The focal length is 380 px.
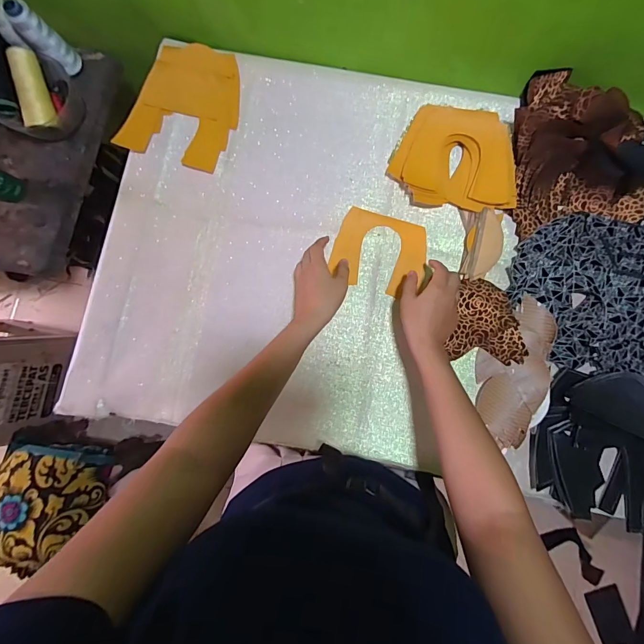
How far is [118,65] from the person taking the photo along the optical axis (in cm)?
67.0

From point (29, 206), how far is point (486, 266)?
2.390ft

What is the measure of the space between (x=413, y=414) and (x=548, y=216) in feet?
1.19

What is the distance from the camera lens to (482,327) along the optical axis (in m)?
0.54

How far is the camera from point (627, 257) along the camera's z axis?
51.8 cm

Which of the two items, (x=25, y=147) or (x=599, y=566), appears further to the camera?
(x=599, y=566)

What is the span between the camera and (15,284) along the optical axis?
4.755 ft

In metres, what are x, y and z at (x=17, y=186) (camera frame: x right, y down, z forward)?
(-0.471, -0.214, 0.623)

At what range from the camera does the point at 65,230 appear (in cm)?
63.8

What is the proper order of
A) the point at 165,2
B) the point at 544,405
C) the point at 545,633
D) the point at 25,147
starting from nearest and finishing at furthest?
the point at 545,633 → the point at 544,405 → the point at 165,2 → the point at 25,147

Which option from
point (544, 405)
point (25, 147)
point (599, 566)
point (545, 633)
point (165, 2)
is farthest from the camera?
point (599, 566)

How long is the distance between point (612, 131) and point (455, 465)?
1.515ft

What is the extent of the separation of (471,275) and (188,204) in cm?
45.4

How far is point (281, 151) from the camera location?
604mm

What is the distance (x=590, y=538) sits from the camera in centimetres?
115.2

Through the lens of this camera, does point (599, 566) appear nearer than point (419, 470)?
No

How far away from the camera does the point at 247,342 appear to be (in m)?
0.59

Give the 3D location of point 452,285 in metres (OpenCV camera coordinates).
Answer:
(0.173, -0.049, 0.483)

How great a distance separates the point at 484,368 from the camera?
542 mm

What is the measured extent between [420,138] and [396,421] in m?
0.42

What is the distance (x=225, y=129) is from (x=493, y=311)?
51.0 cm

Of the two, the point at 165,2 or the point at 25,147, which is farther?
the point at 25,147

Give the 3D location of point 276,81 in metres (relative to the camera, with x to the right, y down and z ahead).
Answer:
(-0.073, -0.399, 0.612)
